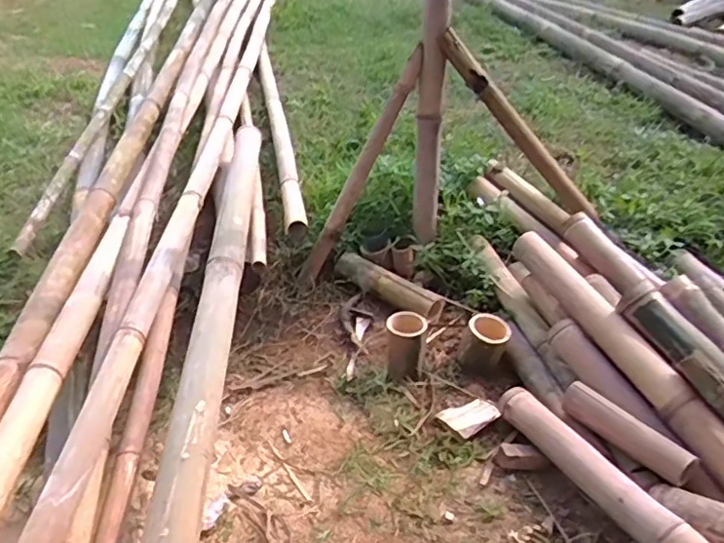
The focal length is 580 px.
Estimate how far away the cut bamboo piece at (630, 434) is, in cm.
96.2
